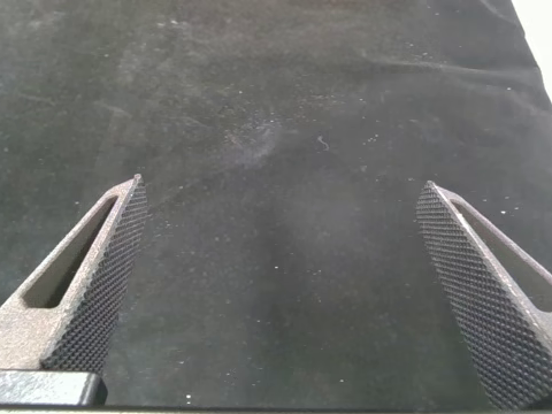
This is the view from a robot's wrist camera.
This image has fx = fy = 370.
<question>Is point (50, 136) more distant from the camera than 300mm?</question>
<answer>No.</answer>
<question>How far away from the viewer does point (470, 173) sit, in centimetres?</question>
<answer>28.0cm.</answer>
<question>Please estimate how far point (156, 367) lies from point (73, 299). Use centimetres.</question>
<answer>12.6cm.</answer>
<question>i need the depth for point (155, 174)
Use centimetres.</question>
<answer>24.1cm.</answer>
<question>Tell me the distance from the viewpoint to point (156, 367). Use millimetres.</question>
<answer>190mm.</answer>
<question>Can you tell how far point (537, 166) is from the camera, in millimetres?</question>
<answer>293mm.</answer>
